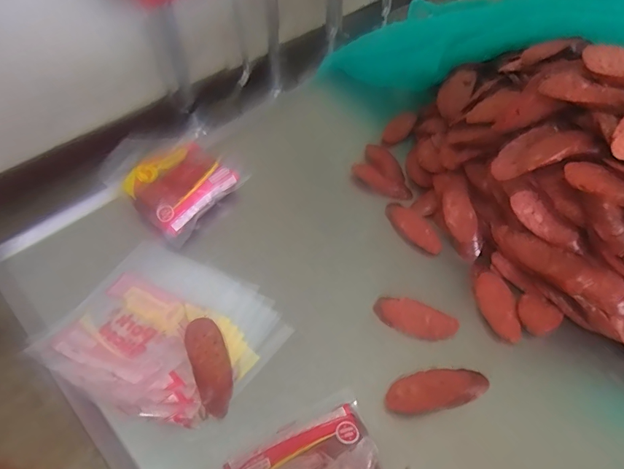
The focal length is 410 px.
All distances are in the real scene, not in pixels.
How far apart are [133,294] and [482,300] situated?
0.41 m

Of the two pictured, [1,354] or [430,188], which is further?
[1,354]

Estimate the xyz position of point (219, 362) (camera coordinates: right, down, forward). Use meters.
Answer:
(-0.096, 0.133, 0.434)

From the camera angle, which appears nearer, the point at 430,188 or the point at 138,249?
the point at 138,249

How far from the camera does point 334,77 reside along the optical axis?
82.2cm

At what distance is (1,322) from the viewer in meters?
1.35

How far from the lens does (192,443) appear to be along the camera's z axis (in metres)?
0.40

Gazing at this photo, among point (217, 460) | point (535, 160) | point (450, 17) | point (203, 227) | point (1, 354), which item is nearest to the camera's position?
point (217, 460)

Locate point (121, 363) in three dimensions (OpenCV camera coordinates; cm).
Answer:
(-19.7, 13.3, 43.6)

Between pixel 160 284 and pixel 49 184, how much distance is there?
1.17 metres

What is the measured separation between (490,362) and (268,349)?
0.24 m

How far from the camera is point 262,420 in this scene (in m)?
0.41

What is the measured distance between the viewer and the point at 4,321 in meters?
1.35

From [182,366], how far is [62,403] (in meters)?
1.04

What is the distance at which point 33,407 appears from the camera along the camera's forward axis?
1.23 m

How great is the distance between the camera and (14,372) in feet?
4.09

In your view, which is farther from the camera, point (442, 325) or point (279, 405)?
point (442, 325)

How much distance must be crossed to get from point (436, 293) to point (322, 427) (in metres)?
0.21

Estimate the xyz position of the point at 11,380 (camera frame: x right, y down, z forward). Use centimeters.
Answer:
(-87.7, 42.5, 124.2)

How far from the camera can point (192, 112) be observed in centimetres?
157.8

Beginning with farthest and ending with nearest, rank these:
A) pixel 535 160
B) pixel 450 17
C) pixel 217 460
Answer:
pixel 450 17
pixel 535 160
pixel 217 460

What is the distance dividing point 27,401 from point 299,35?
2114mm

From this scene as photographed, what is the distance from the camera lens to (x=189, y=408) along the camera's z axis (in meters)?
0.41
